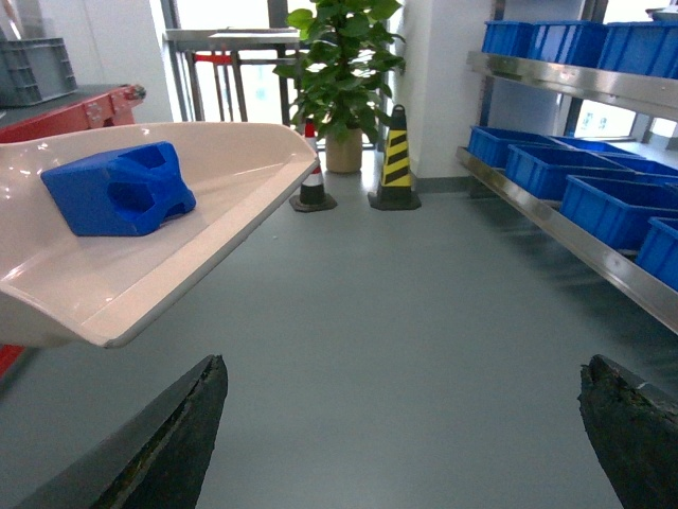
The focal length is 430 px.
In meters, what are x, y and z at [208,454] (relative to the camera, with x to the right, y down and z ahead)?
(-0.030, 0.041, 0.090)

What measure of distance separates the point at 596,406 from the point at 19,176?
1.102 feet

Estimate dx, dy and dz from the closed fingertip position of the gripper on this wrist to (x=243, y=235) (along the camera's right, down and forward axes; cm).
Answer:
(-6.7, -3.8, 13.5)

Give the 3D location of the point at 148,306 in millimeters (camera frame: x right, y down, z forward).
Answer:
(-82, 18, 175)

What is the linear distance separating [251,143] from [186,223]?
93 mm

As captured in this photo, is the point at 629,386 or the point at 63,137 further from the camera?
the point at 63,137

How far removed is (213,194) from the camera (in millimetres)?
301

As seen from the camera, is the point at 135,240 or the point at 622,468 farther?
the point at 135,240

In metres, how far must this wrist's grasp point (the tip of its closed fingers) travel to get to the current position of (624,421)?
0.049

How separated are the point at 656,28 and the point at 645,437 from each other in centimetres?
178.0

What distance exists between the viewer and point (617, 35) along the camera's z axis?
1502mm

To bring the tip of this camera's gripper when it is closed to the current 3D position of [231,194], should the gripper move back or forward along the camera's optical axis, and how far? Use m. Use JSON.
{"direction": "forward", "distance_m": 0.197}

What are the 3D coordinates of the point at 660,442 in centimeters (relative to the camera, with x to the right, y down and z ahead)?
(5.5, 3.2, 7.4)

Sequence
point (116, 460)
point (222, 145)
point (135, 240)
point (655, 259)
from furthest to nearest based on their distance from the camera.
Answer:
point (655, 259) > point (222, 145) > point (135, 240) > point (116, 460)

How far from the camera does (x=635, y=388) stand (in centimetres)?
8.3

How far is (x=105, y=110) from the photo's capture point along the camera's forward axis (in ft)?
6.475

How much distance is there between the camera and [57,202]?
270mm

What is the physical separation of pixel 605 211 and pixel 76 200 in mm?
1799

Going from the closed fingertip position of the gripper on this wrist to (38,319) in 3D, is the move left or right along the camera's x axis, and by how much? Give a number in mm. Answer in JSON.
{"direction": "left", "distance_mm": 122}

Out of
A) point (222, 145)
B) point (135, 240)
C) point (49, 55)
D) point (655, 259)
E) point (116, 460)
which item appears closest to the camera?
point (116, 460)

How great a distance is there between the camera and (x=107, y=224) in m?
0.261

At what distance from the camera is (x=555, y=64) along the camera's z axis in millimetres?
1745

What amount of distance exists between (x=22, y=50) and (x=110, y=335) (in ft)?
6.695

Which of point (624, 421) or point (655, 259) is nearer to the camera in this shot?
point (624, 421)

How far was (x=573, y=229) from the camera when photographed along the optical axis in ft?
5.775

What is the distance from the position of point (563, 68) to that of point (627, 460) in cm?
200.7

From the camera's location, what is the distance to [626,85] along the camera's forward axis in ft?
4.563
